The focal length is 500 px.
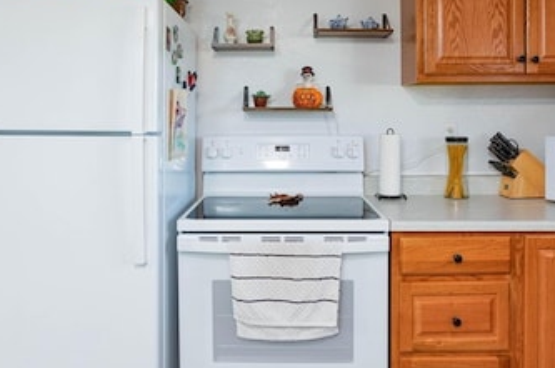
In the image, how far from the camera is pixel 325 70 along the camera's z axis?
262cm

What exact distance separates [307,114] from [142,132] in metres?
1.11

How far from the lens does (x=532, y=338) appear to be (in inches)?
80.1

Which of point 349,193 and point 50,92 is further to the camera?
point 349,193

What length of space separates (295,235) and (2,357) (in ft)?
3.72

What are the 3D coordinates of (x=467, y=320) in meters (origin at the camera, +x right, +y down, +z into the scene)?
(0.73, 0.52, 2.03)

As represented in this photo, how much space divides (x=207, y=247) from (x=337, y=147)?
3.07 feet

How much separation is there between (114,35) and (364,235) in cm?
116

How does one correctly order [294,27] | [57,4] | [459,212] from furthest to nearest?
[294,27] → [459,212] → [57,4]

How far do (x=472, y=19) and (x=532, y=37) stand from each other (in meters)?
0.28

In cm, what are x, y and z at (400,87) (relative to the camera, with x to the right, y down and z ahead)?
(65, -52, 263)

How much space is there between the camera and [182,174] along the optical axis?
2.24 meters

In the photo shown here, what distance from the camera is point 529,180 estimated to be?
99.0 inches

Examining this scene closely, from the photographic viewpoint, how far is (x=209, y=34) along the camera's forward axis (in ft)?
8.47

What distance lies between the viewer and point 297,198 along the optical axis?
7.77 ft

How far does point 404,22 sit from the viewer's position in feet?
8.19

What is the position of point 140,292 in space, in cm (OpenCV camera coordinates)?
(-48, 37, 183)

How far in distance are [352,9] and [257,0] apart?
502 millimetres

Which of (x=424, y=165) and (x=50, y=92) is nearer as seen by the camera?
(x=50, y=92)

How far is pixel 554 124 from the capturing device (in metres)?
2.64

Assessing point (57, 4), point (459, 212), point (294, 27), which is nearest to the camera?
point (57, 4)

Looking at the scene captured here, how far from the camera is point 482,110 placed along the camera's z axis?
2.64m

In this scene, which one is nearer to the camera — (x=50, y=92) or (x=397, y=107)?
(x=50, y=92)
